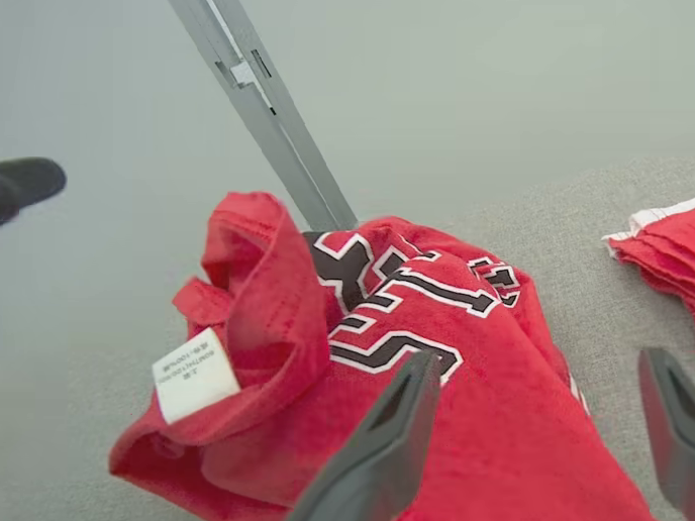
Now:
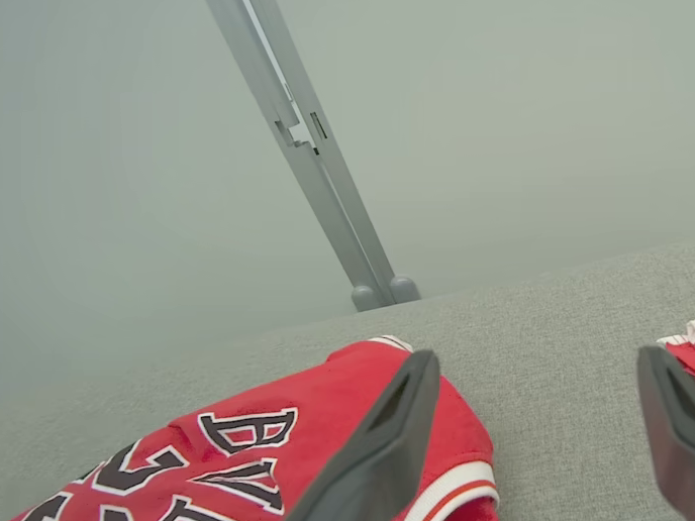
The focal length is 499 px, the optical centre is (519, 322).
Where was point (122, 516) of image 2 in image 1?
moved
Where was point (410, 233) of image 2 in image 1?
[369, 175]
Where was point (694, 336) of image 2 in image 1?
[636, 230]
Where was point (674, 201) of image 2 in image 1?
[634, 126]
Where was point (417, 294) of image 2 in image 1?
hidden
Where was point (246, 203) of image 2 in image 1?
[196, 152]
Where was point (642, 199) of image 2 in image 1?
[602, 126]
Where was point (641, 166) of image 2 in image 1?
[599, 90]
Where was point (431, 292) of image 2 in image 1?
hidden
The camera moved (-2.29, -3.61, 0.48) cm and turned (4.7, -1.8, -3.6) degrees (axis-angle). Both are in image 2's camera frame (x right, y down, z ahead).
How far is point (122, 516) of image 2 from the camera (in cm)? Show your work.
In image 1: it moved, so can't triangulate
Depth by eye ≈ 24.4 cm
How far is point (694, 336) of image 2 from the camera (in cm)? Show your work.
In image 1: (636, 230)
Lens distortion: small
With the camera's turn undone = (636, 230) rotated by (-4.7, 1.8, 3.6) degrees = (656, 279)
Shift in y = 279 - 336 = -57 px
Pixels from centre = 279 - 322 = -43 px
Depth = (focal length × move down - pixels from centre × move ahead) / shift = (499 × (-3.61) - (-43) × 0.48) / (-57) = (-1801.39 - (-20.64)) / (-57) = -1780.75 / (-57) = 31.2 cm
